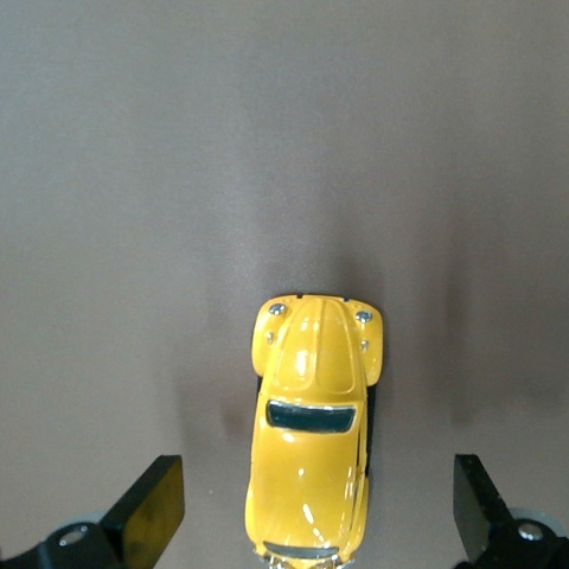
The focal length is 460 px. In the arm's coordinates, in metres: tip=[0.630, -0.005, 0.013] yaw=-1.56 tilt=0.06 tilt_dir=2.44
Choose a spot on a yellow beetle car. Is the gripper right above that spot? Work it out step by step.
Yellow beetle car: at (317, 344)
Where the gripper would land: (319, 463)
Offset right in the image ≈ 0.000 m
Offset up in the image ≈ 0.044 m
Image right, in the arm's axes = (cos(yaw), sin(yaw)) = (cos(-1.56), sin(-1.56)) = (0.011, -1.000)
Image up, in the arm's axes = (-sin(yaw), cos(yaw)) = (1.000, 0.011)
Move = offset right · image right + offset up · image up = 0.000 · (0.011, -1.000) + 0.044 · (1.000, 0.011) = (0.044, 0.000) m
Target = tip + move = (0.630, -0.005) + (0.044, 0.000) = (0.674, -0.005) m
Distance to move = √(0.044² + 0.000²) = 0.044 m
Lined up (within 0.02 m)? 0.044 ≥ 0.02, so no
